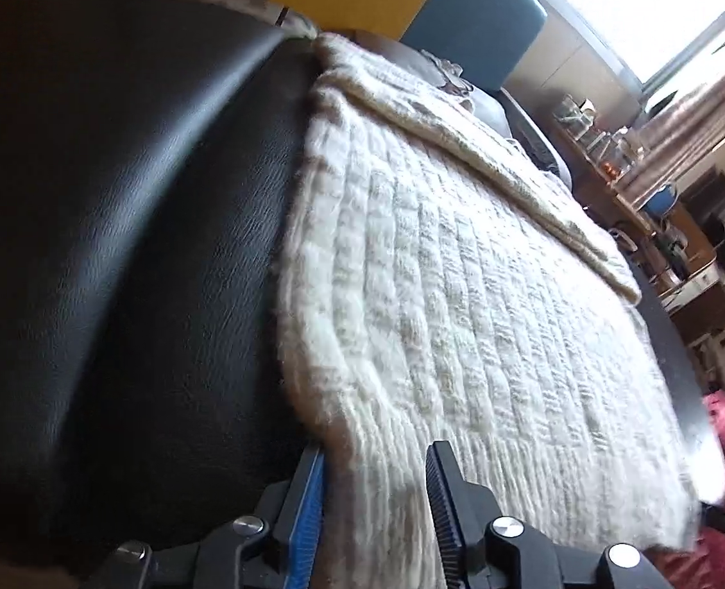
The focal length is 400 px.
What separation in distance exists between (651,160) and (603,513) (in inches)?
76.33

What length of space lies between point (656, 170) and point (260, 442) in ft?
6.78

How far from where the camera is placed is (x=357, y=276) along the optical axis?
6.64 inches

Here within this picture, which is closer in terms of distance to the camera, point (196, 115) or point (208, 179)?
point (208, 179)

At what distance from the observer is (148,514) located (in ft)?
0.28

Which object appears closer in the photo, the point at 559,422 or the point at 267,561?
the point at 267,561

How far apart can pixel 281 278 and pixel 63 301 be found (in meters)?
0.09

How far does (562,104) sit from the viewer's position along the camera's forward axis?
4.469ft

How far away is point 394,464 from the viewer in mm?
116

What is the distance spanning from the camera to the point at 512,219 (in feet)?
1.10

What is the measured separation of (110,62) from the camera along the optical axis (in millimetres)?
215

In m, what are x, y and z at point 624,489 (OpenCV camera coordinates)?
(0.166, 0.117, 0.185)

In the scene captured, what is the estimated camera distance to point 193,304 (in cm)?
13.3

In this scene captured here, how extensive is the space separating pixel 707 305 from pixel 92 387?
3104mm

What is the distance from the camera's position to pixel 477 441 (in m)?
0.15

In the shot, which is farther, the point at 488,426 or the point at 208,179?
the point at 208,179

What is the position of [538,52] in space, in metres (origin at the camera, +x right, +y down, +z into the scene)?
(0.685, -1.011, 1.264)

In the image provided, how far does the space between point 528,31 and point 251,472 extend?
4.581ft

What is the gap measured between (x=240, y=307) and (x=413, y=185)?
15.6 cm

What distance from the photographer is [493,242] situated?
0.27 m

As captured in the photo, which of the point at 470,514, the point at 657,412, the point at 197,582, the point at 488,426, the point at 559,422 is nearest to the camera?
the point at 197,582

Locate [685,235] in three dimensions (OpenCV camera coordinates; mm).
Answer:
(1902, -430, 1752)

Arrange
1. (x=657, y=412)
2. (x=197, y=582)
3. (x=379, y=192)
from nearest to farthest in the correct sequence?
1. (x=197, y=582)
2. (x=379, y=192)
3. (x=657, y=412)
